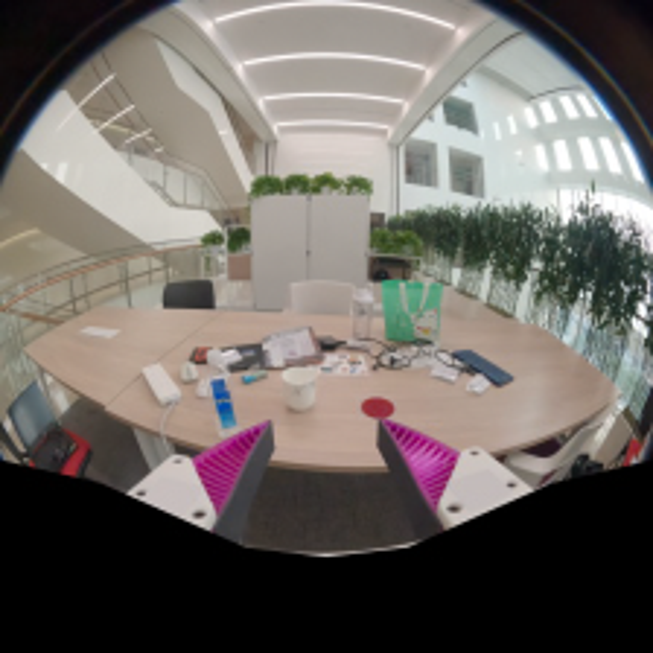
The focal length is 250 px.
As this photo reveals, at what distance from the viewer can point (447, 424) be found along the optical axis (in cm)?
55.4

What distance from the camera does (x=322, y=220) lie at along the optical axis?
3.101 meters

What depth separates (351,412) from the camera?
615mm

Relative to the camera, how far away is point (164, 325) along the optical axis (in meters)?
1.187

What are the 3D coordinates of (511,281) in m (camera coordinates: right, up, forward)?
(2.419, 0.577, 2.672)

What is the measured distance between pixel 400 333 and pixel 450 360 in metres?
0.234

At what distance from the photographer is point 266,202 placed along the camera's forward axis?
3008mm

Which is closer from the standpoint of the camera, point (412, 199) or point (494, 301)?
point (494, 301)

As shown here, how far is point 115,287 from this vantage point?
2.843 m

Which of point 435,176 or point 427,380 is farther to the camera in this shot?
point 435,176

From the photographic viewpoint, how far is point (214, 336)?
1055 millimetres

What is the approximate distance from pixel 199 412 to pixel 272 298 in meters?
2.945

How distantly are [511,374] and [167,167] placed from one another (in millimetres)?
5586

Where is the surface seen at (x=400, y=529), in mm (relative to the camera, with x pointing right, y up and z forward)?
(430, -1207, 1082)

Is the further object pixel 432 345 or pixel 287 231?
pixel 287 231

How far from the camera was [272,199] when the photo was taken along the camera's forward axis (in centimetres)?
299.9

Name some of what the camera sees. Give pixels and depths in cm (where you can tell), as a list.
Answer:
- dark book (292, 351): 90.1 cm
- white cap (225, 429): 50.7 cm
- clear jug-like container (362, 313)
- long oval wooden table (438, 424): 55.9 cm
- white box (161, 383): 61.7 cm

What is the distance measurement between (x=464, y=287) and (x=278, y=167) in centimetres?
539.2
